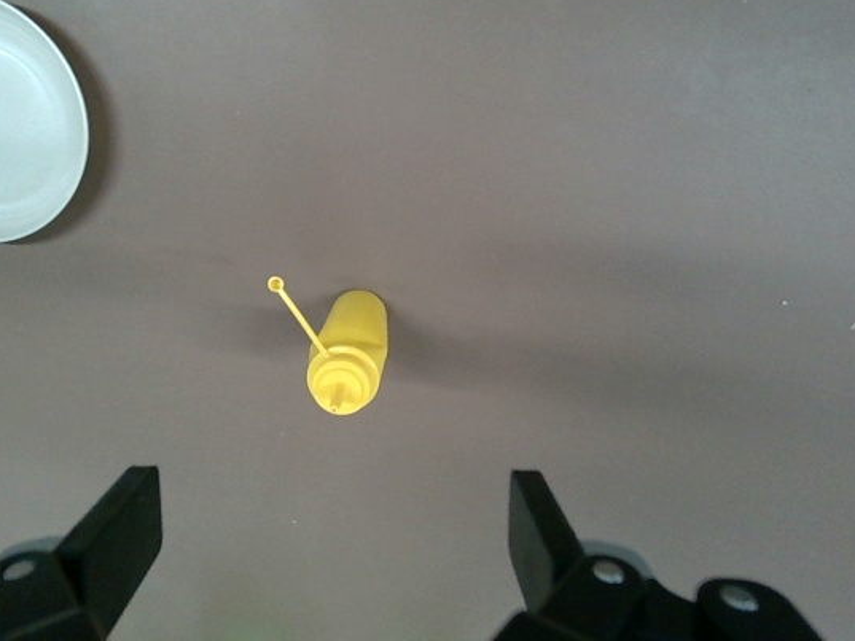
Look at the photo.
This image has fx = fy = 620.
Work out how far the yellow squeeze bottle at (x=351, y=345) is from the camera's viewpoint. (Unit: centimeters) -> Estimated at 41.4 cm.
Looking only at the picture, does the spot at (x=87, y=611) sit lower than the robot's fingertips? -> Yes.
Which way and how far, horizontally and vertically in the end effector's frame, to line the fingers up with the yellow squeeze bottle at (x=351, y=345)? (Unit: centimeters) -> Go 0.7 cm to the left and 2.6 cm down.
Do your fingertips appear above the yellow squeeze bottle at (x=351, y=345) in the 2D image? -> No.
